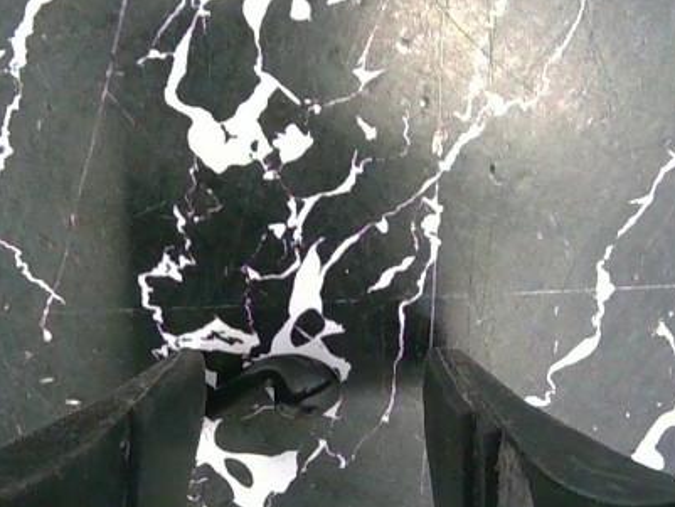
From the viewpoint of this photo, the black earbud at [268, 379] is 15.5 centimeters away.
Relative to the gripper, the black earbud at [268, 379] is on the left.
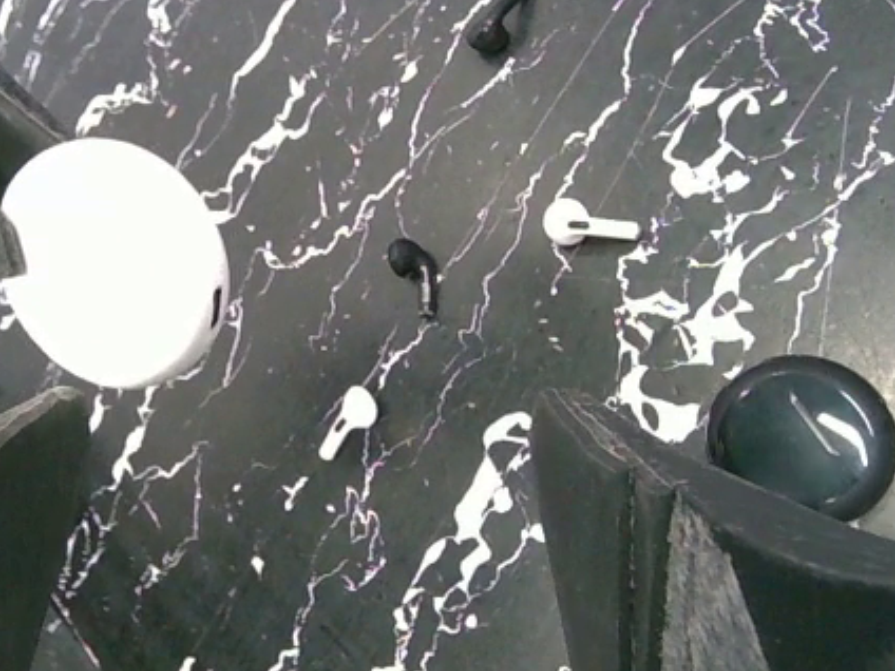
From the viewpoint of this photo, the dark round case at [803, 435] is 22.8 centimeters away.
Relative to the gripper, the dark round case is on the right.
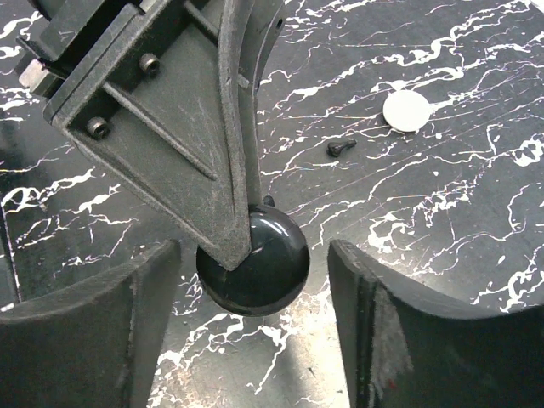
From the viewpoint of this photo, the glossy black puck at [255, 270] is 13.3 centimeters away.
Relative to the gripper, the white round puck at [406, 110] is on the right.
